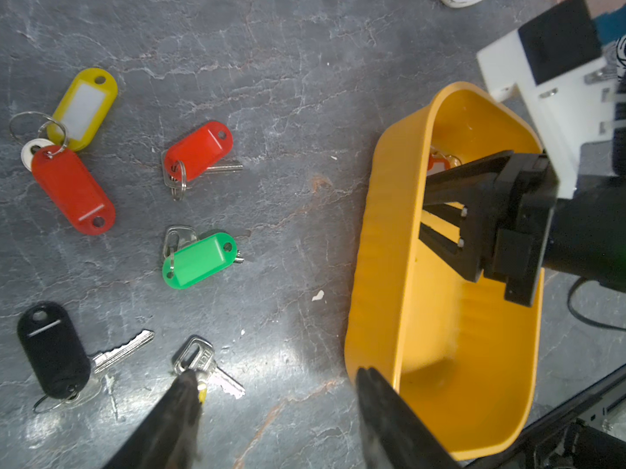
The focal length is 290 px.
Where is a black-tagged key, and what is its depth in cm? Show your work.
Location: (48, 337)
Edge pixels: (33, 306), (75, 394)
Size in pixels = √((75 - 33)² + (394 - 306)²) = 98 px
Real size ≈ 4.9 cm
Depth = focal length × real size / size in pixels = 290 × 4.9 / 98 = 14.5 cm
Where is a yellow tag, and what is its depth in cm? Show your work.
Location: (88, 98)
Edge pixels: (68, 134), (105, 71)
Size in pixels = √((105 - 68)² + (134 - 71)²) = 73 px
Real size ≈ 4.0 cm
Depth = focal length × real size / size in pixels = 290 × 4.0 / 73 = 15.9 cm
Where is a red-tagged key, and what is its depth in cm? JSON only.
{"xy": [65, 179], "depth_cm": 15.2}
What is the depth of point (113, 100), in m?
0.16
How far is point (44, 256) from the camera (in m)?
0.15
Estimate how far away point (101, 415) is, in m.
0.16
